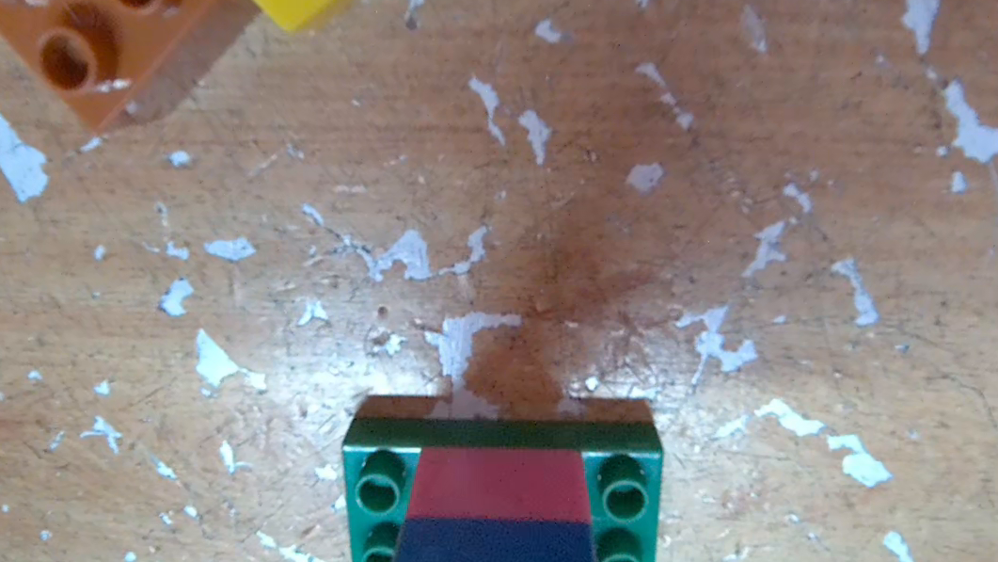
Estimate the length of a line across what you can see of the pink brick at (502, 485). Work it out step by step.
True span ≈ 3.0 cm
Edge pixels: (414, 483), (587, 487)
Span in pixels = √((587 − 414)² + (487 − 483)²) = 173 px
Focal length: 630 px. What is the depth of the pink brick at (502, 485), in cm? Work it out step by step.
Distance from the camera = focal length × true span / span in pixels = 630 × 3.0 / 173 = 10.9 cm
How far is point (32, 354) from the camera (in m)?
0.131
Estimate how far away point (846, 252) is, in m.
0.116
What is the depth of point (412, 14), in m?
0.108
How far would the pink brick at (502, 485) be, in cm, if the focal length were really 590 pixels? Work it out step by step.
Distance from the camera = focal length × true span / span in pixels = 590 × 3.0 / 173 = 10.2 cm
